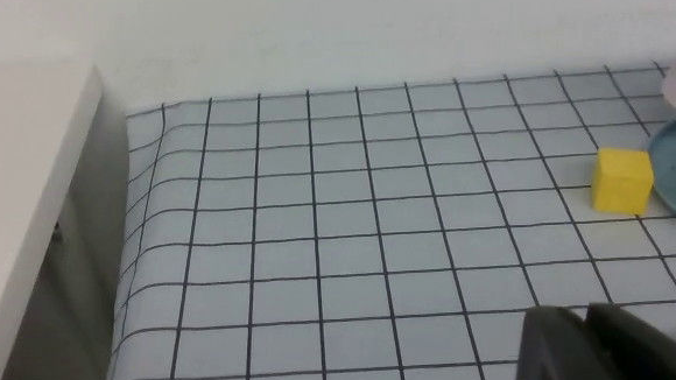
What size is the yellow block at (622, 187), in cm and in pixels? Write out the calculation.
True span ≈ 5.0 cm
Edge pixels: (620, 213), (626, 150)
Apparent span = √((626 - 620)² + (213 - 150)²) = 63 px
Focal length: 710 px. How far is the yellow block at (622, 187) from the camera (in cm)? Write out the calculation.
Distance from the camera = focal length · true span / apparent span = 710 · 5.0 / 63 = 56.3 cm
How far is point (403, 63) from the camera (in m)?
0.729
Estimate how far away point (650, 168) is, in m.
0.553
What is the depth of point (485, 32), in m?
0.711
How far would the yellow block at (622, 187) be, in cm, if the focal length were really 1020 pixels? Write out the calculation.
Distance from the camera = focal length · true span / apparent span = 1020 · 5.0 / 63 = 81.0 cm
